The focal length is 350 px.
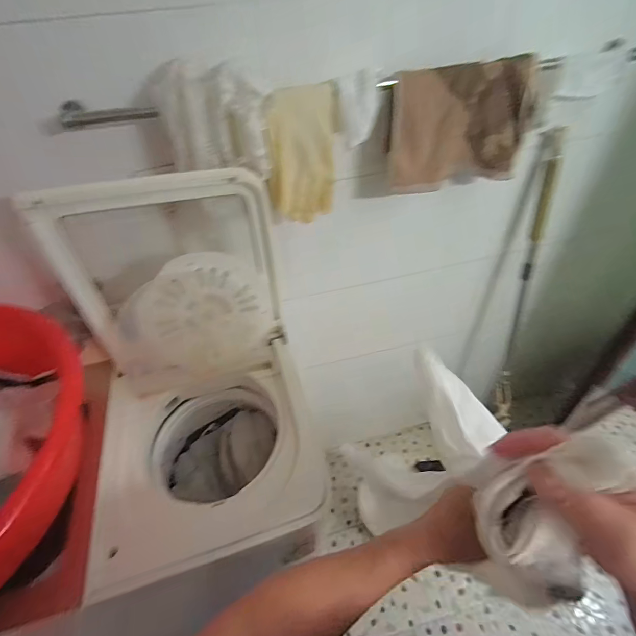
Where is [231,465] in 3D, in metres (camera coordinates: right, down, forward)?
(-0.184, 0.306, 0.736)

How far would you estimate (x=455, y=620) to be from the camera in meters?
1.13

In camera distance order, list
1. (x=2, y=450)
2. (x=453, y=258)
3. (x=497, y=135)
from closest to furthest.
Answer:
1. (x=2, y=450)
2. (x=497, y=135)
3. (x=453, y=258)

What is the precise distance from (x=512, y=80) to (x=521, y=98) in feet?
0.12

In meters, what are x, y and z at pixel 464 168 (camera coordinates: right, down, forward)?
(0.287, -0.298, 0.694)

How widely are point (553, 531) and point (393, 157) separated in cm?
59.9

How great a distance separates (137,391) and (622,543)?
2.331 ft

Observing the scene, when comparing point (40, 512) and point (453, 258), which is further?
point (453, 258)

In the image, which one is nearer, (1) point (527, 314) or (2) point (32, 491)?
(2) point (32, 491)

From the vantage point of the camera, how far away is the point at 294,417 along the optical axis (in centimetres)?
65.4

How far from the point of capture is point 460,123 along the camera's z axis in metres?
0.62

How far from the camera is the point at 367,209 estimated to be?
76.2 cm

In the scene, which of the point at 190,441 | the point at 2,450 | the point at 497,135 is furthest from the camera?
the point at 190,441

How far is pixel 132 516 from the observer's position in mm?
564

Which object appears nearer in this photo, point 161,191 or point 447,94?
point 161,191

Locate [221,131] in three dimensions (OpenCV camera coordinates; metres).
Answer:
(-0.144, -0.277, 0.493)

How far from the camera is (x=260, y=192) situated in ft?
1.82

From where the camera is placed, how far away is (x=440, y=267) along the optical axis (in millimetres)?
1077

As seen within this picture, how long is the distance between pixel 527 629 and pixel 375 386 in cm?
96.5

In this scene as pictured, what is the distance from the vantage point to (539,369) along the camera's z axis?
62.43 inches

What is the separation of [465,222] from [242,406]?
0.77 meters

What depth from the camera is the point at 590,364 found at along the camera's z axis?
1.47m

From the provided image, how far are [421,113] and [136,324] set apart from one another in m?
0.64
